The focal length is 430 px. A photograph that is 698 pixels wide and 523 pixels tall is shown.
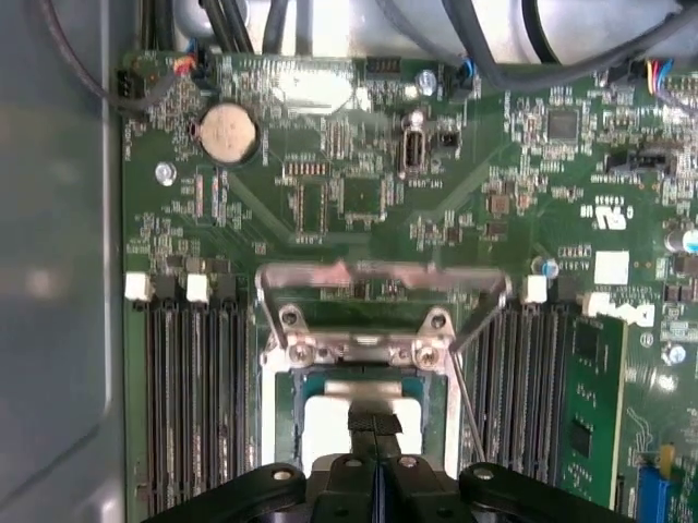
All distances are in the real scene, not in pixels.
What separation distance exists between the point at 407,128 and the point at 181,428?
140 mm

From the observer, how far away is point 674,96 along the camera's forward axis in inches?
6.33

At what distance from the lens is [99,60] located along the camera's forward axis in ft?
0.478

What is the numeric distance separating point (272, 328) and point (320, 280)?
26 mm

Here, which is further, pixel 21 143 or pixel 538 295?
pixel 538 295

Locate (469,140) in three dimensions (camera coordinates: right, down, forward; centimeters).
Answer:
(4.5, -4.8, 16.1)

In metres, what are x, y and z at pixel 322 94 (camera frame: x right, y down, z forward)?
(-0.010, -0.064, 0.159)

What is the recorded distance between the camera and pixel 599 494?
14.1cm

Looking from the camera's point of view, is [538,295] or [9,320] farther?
[538,295]

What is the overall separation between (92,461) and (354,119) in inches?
6.03

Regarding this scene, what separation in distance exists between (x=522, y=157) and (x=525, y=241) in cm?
3.2

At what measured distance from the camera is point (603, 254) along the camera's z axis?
0.165 m

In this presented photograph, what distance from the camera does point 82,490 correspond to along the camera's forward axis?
0.471 feet

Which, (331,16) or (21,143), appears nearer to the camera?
(21,143)

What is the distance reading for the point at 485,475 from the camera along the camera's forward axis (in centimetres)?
10.5

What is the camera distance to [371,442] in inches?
5.15

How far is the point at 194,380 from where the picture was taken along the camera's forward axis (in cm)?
16.3

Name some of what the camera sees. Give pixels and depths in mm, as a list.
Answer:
- cpu (333,418): 157 mm
- socket (360,349): 159 mm
- motherboard (328,208): 161 mm
